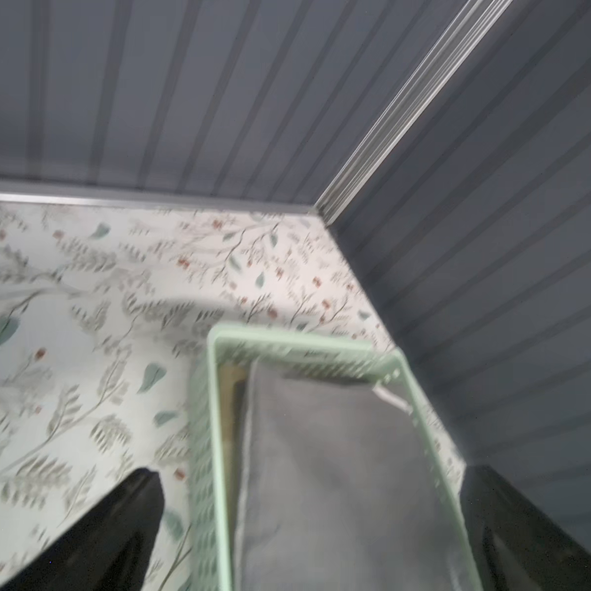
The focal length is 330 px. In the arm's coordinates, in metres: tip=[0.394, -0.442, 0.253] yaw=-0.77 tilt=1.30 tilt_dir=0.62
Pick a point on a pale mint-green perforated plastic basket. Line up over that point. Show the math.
Pale mint-green perforated plastic basket: at (260, 341)
Where the gripper would land: (135, 576)
Offset right in the image ≈ 0.042 m
Offset up in the image ≈ 0.159 m
Image right, in the arm's axes = (cos(yaw), sin(yaw)) = (cos(-0.77), sin(-0.77)) = (0.718, -0.696)
Image up, in the arm's axes = (-sin(yaw), cos(yaw)) = (0.696, 0.718)
Move = offset right × image right + offset up × image up = 0.042 × (0.718, -0.696) + 0.159 × (0.696, 0.718) = (0.141, 0.085) m
Target = tip + move = (0.394, -0.442) + (0.141, 0.085) = (0.535, -0.357) m
Distance to move = √(0.141² + 0.085²) = 0.165 m
Already lined up (within 0.02 m)? 0.165 ≥ 0.02, so no
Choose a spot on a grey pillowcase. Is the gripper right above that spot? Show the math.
Grey pillowcase: at (343, 518)
Where the gripper would land: (135, 576)
Offset right in the image ≈ 0.130 m
Offset up in the image ≈ 0.034 m
Image right, in the arm's axes = (cos(yaw), sin(yaw)) = (cos(-0.77), sin(-0.77)) = (0.718, -0.696)
Image up, in the arm's axes = (-sin(yaw), cos(yaw)) = (0.696, 0.718)
Move = offset right × image right + offset up × image up = 0.130 × (0.718, -0.696) + 0.034 × (0.696, 0.718) = (0.117, -0.066) m
Target = tip + move = (0.394, -0.442) + (0.117, -0.066) = (0.511, -0.508) m
Distance to move = √(0.117² + (-0.066)²) = 0.134 m
Lined up (within 0.02 m)? 0.134 ≥ 0.02, so no
